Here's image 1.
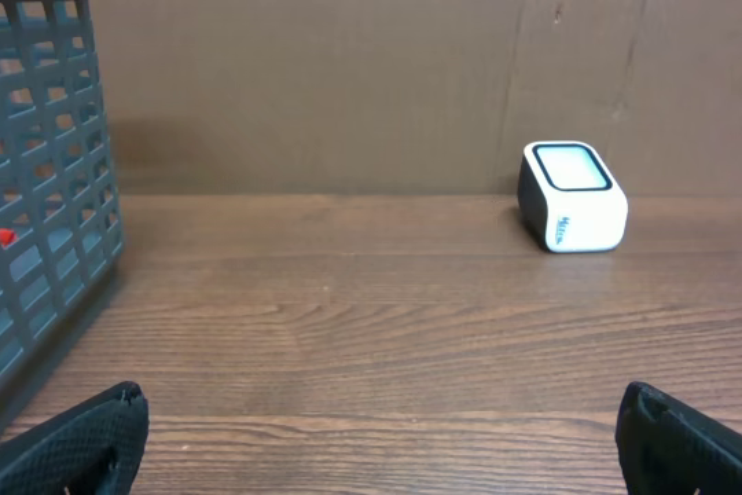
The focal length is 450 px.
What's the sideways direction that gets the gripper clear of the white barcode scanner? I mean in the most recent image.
left
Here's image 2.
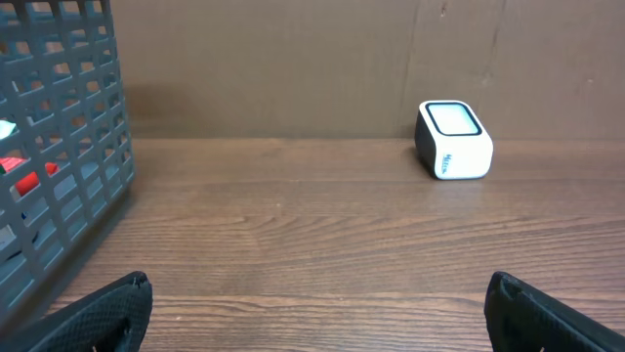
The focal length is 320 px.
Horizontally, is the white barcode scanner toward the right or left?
right
